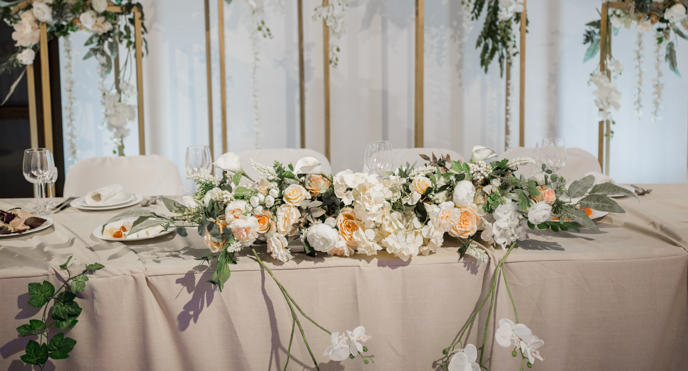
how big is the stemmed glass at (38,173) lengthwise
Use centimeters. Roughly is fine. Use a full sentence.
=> A ruler laid along the stemmed glass at (38,173) would read about 21cm.
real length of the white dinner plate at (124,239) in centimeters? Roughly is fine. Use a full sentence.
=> The longest side of the white dinner plate at (124,239) is approximately 22cm.
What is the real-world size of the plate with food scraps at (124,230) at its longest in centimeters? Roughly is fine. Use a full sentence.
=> The true length of the plate with food scraps at (124,230), not its pixel size, is 21cm.
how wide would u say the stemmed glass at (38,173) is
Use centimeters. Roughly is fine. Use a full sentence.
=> The width across the stemmed glass at (38,173) works out to 9cm.
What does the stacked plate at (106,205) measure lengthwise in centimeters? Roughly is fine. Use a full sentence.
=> In the real world, the longest dimension of the stacked plate at (106,205) is about 25cm.
